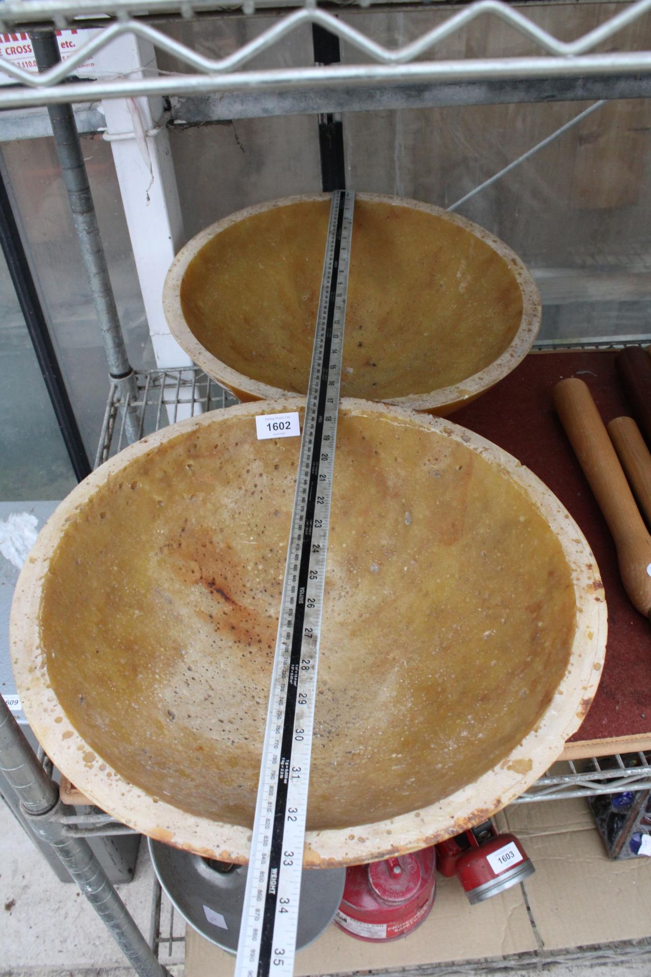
[request] Depth ordering question: the red fuel can located at (387, 897) in front of the bowl rim located at (317, 841) relative to the camera? Reply YES or NO.
[reply] NO
[request] how far away is the bowl interior located at (386, 620) from the camera in this shot
I need it in cm.
[reply] 76.3
[request] What's the distance from my viewpoint to the point at (358, 456) (cm)?
[reply] 76.9
[request] Depth reading at the point at (408, 673) (cm)?
[reply] 73.1
[request] How far back from the lens is the point at (254, 542) (cm)?
[reply] 78.3
[request] I'd like to know the distance between the bowl rim located at (317, 841) and the red fuel can located at (387, 897). I need it in cm.
[reply] 38.5
[request] Tell me how far into the scene the point at (523, 524) sits, measured from the camera. I need it in cm.
[reply] 70.0
[request] Distance from the bowl interior located at (386, 620) to the point at (358, 456) (cm)?
[reply] 13.0
